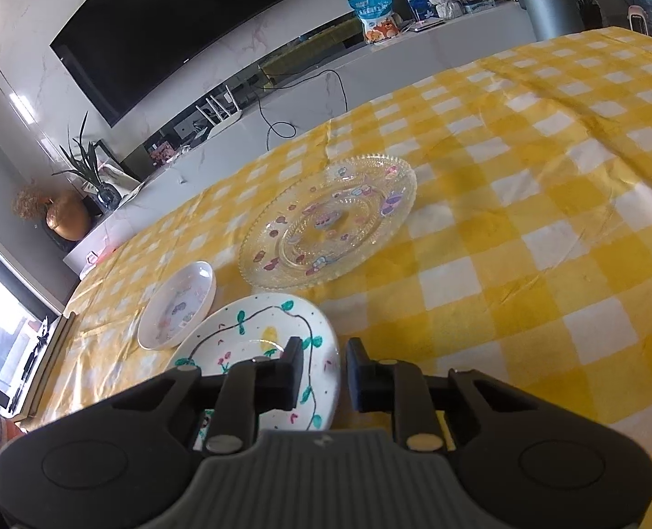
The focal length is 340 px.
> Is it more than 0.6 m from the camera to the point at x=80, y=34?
yes
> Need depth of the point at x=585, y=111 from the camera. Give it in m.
0.199 m
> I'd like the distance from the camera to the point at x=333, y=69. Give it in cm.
124.3 cm
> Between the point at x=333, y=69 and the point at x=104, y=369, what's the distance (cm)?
134.2 cm
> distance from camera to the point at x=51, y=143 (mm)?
1569 mm
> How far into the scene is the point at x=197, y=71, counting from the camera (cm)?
142.5 cm
